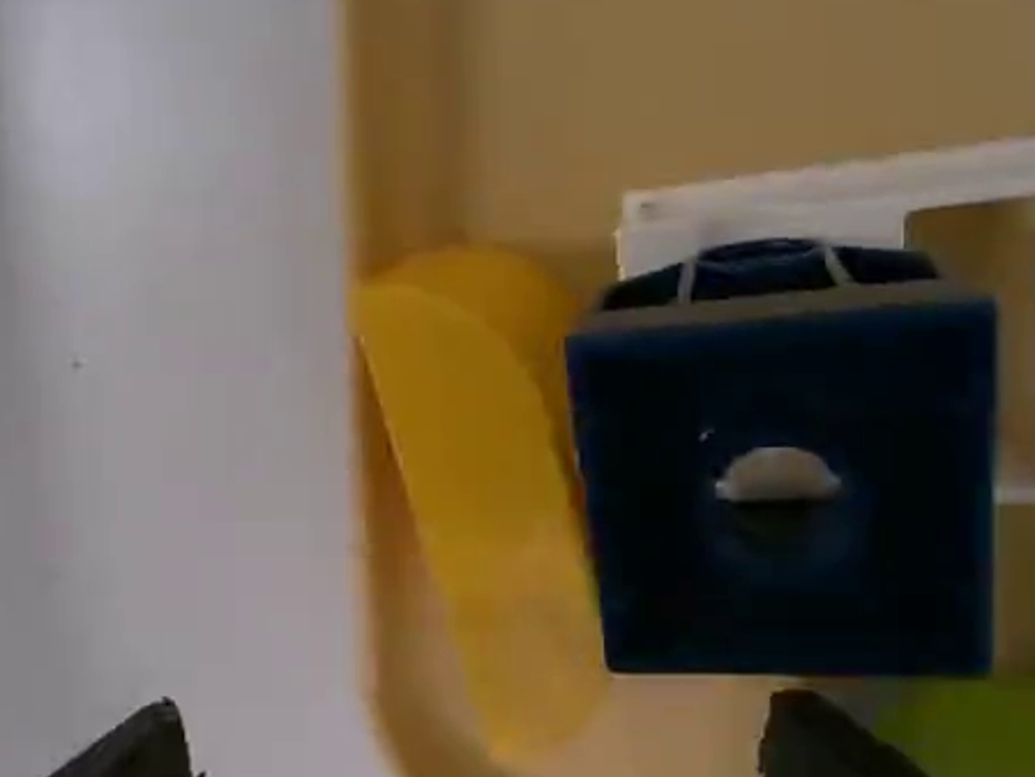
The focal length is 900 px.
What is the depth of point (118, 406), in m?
0.16
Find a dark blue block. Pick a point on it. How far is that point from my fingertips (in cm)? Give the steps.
Where the fingertips would meet: pixel (480, 746), depth ≈ 9.5 cm
Dark blue block: pixel (791, 492), depth ≈ 9.7 cm
Ahead = object depth - fingertip depth = 9.7 - 9.5 = 0.2 cm
Right of the fingertips ≈ 3.4 cm
Down from the fingertips ≈ -2.7 cm
Distance = √(ahead² + right² + down²) = √(0.2² + 3.4² + (-2.7)²) = 4.3 cm
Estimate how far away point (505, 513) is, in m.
0.12
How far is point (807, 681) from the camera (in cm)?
13.0
